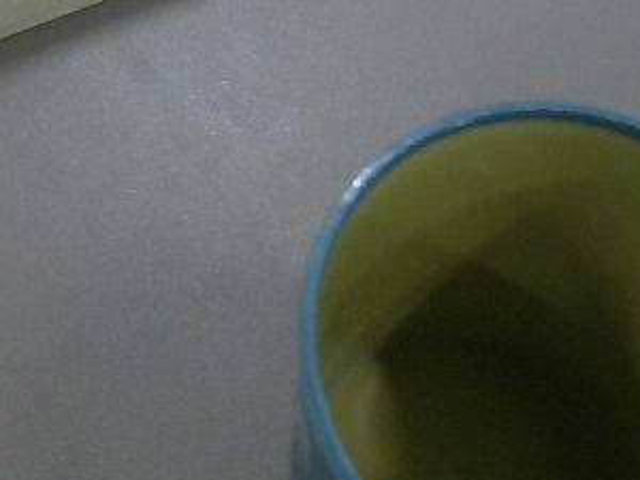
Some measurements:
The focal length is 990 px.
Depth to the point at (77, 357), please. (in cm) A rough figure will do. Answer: 24
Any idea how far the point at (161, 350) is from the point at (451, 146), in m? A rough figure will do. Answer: 0.11
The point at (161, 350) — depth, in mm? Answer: 241
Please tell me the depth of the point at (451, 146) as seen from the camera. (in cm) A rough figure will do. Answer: 16
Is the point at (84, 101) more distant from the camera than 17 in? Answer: No
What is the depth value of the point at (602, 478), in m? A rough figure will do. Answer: 0.23
